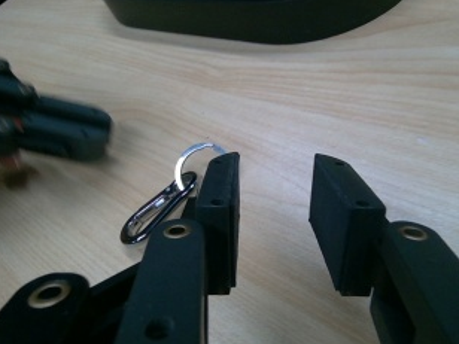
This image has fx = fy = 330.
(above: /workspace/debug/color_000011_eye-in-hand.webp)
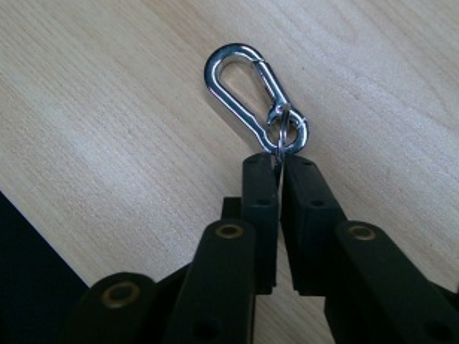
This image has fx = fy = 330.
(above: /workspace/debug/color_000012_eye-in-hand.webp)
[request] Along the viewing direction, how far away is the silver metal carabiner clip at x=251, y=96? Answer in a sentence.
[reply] The silver metal carabiner clip at x=251, y=96 has a depth from the camera of 12.1cm.
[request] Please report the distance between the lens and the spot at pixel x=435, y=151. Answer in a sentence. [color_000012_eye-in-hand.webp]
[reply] The spot at pixel x=435, y=151 lies at roughly 11.0cm from the camera.
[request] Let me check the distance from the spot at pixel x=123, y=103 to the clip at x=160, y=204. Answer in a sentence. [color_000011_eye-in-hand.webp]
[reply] The spot at pixel x=123, y=103 and the clip at x=160, y=204 are 10.3cm apart.
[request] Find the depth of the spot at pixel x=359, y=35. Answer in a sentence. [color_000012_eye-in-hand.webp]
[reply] Relative to the camera, the spot at pixel x=359, y=35 sits at a depth of 11.8cm.
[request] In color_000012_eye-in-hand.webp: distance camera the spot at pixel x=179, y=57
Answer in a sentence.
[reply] In camera coordinates, the spot at pixel x=179, y=57 has a depth of 12.6cm.
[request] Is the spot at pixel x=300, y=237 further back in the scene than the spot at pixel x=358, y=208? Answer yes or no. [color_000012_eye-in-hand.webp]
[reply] No
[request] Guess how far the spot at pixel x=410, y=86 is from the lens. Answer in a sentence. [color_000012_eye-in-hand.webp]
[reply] The depth of the spot at pixel x=410, y=86 is 11.4cm.
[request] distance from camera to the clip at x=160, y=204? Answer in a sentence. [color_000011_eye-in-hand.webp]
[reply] The camera sees the clip at x=160, y=204 at a depth of 17.0cm.
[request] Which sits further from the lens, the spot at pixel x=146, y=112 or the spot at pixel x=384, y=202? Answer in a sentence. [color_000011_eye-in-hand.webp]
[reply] Out of the spot at pixel x=384, y=202 and the spot at pixel x=146, y=112, the one further from the camera is the spot at pixel x=146, y=112.
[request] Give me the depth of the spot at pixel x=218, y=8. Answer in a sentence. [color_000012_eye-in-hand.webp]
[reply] From the look of it, the spot at pixel x=218, y=8 is 12.6cm from the camera.
